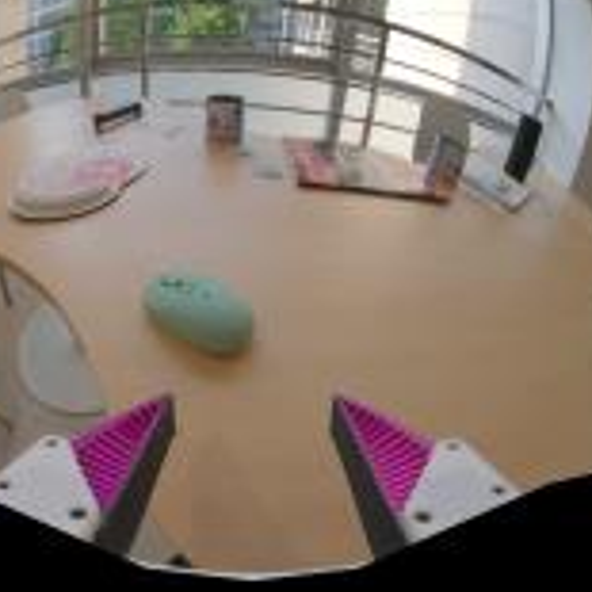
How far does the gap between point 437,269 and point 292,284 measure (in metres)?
0.190

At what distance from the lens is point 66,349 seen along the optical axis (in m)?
1.026

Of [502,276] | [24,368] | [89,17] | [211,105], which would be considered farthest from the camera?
[89,17]

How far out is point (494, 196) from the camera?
606mm

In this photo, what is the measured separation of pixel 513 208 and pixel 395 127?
4.771 feet

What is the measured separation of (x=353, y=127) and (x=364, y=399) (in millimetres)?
1921

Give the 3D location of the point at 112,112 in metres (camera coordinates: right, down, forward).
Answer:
(-0.392, -0.403, 0.571)

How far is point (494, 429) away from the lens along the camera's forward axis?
241 mm

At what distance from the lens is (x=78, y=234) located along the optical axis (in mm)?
323

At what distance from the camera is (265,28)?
1.375 m

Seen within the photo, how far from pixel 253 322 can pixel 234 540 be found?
16.7 cm

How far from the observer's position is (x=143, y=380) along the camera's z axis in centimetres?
22.6

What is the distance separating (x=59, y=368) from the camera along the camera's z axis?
0.965m

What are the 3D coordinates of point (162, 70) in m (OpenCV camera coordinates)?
(-0.708, -1.259, 1.441)

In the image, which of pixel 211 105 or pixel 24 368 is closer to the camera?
pixel 211 105

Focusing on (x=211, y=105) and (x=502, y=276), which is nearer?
(x=502, y=276)

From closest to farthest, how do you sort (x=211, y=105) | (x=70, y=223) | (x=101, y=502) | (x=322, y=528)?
1. (x=101, y=502)
2. (x=322, y=528)
3. (x=70, y=223)
4. (x=211, y=105)

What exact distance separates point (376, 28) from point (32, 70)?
216.4cm

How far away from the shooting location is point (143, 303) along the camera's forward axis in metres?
0.262

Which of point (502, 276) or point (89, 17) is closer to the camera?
point (502, 276)

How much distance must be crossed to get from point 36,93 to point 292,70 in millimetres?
1700

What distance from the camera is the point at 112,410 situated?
8.03 inches

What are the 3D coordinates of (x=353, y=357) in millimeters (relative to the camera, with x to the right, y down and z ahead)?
(49, 52, 277)
